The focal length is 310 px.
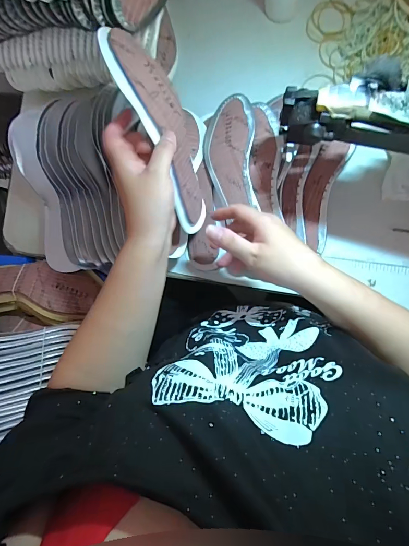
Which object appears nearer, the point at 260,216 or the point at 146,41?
the point at 260,216

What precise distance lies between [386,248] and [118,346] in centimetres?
40.5

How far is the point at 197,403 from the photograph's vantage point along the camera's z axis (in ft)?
0.700

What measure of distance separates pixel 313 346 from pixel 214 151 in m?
0.305

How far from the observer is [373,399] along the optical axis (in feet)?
0.652

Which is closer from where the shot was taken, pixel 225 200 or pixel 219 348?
pixel 219 348

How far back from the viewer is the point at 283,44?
48.4 cm

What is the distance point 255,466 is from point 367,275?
0.372 meters

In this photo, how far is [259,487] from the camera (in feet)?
0.553

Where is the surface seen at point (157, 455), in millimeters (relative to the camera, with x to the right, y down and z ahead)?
(-29, 111, 189)

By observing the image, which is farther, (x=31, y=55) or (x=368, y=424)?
(x=31, y=55)

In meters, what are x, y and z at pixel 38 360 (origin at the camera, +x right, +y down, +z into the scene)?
(-0.234, 0.123, 0.438)

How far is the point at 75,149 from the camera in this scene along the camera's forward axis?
437 mm

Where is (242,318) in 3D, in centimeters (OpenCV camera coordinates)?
(4.9, 5.8, 39.8)

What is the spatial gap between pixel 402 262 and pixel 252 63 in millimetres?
384

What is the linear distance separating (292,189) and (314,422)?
1.107 feet

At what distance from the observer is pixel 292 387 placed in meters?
0.229

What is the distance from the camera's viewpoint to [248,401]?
0.222 metres

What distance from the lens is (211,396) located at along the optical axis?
22.3cm

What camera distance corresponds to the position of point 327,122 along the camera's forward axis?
311 mm

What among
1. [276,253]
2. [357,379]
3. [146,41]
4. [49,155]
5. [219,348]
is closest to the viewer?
[357,379]

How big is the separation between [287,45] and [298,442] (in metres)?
0.548

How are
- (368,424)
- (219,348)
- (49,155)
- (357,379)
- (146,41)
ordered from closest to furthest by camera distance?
(368,424)
(357,379)
(219,348)
(146,41)
(49,155)
